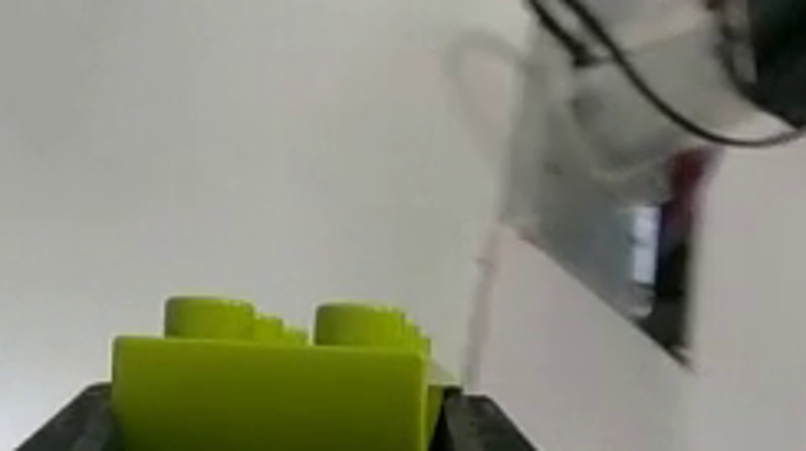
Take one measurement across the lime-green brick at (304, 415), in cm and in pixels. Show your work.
Physical span ≈ 3.2 cm
Edge pixels: (114, 404), (435, 424)
Span in the image = sqrt((435 - 114)^2 + (424 - 404)^2) = 322 px
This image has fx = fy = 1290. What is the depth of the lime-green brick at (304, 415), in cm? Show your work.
Depth = focal length * physical span / span in the image = 1290 * 3.2 / 322 = 12.8 cm
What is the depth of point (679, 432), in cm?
57.1
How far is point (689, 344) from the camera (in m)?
0.601
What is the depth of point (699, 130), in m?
0.560
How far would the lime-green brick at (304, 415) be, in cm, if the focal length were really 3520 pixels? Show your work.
Depth = focal length * physical span / span in the image = 3520 * 3.2 / 322 = 35.0 cm
